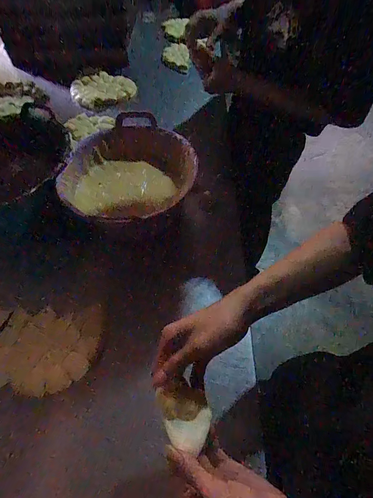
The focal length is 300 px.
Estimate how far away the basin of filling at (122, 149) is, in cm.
67.5
